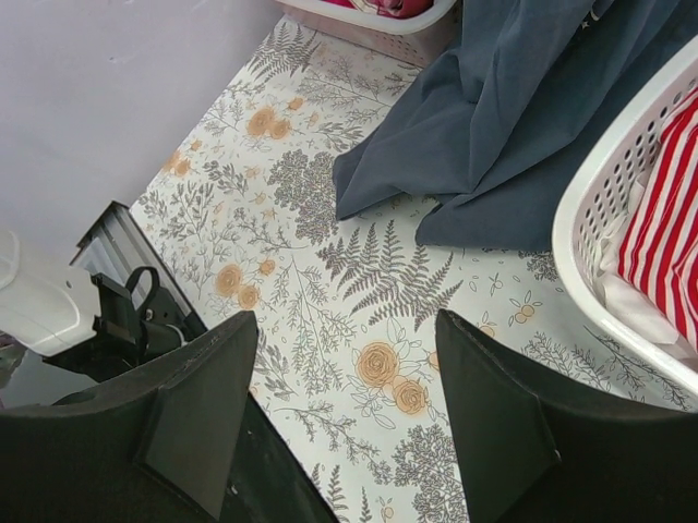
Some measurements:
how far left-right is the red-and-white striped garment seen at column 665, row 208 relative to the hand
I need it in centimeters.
Close to 20.2 centimeters right.

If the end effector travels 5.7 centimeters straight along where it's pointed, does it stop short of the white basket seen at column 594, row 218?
yes

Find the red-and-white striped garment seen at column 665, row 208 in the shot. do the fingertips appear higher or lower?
The fingertips are lower in the shot.

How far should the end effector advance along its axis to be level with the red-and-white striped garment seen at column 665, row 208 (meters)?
Around 0.121 meters to go.

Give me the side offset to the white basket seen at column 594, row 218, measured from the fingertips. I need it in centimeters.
16.6 centimeters right or so.

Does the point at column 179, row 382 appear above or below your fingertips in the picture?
The point at column 179, row 382 appears below the fingertips in the picture.

